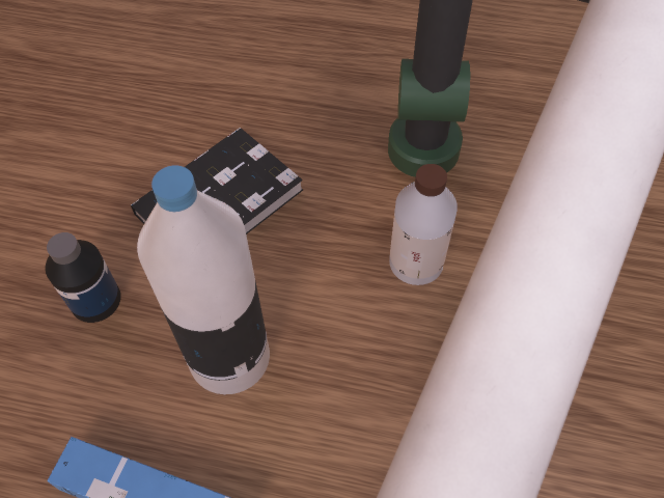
Find the depth of point (523, 170). Use inches.
10.2
The bottle near (422, 226) is how far from the camera, in inches?
28.6
Which has the lower depth value, point (424, 436) or point (663, 147)?
point (424, 436)
